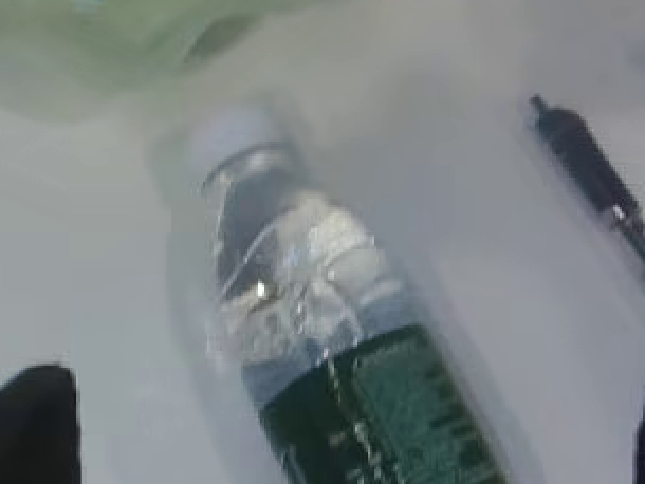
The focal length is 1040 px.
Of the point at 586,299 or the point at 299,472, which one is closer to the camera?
the point at 299,472

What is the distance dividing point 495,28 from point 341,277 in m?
0.143

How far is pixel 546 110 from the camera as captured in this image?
388mm

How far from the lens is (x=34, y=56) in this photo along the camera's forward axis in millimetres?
403

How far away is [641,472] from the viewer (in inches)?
4.72

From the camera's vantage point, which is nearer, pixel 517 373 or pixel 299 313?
pixel 299 313

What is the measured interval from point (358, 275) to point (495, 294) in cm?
7.3

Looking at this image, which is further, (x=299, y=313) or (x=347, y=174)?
(x=347, y=174)

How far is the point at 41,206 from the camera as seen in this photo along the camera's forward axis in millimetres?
384

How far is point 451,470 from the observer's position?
0.299m

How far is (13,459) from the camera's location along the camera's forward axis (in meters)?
0.100

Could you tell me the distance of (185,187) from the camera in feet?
1.267

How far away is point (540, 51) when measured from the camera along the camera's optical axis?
40.2cm

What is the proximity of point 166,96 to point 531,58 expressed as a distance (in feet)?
0.469

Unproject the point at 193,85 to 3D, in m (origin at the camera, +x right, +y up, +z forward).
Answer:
(-0.050, 0.060, 0.399)

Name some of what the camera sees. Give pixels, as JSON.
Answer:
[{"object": "water bottle", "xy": [349, 402]}]

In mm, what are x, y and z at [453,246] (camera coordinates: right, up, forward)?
(48, -1, 378)
